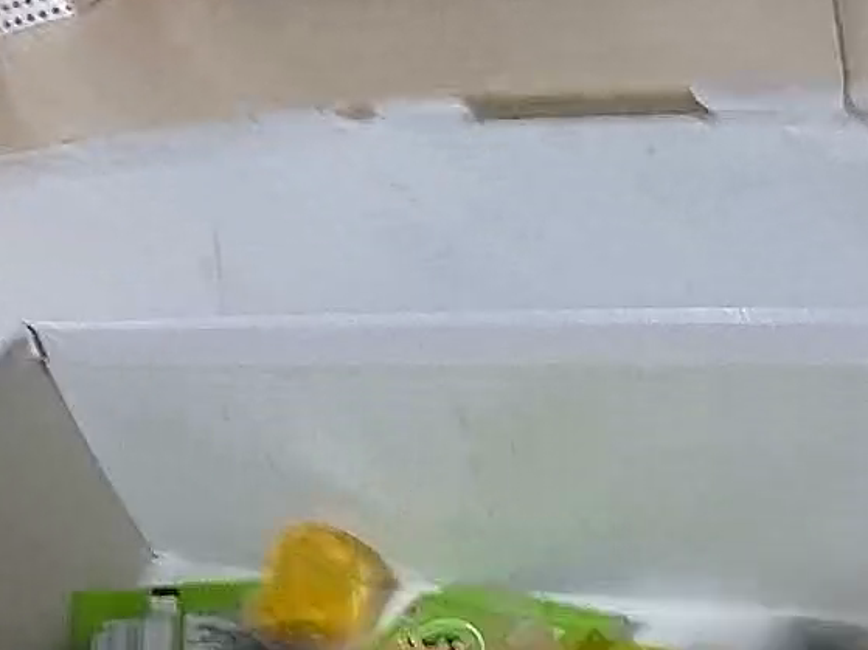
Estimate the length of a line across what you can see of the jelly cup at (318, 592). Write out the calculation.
True size ≈ 4.5 cm
Edges: (262, 567), (381, 620)
Size in pixels = √((381 - 262)² + (620 - 567)²) = 130 px
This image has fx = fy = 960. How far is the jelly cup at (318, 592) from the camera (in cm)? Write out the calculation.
Distance = focal length × true size / size in pixels = 960 × 4.5 / 130 = 33.2 cm
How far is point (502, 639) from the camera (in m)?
0.29
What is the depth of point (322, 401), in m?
0.28
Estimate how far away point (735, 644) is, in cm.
29.5
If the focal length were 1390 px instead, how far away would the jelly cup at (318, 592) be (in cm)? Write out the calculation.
Distance = focal length × true size / size in pixels = 1390 × 4.5 / 130 = 48.1 cm
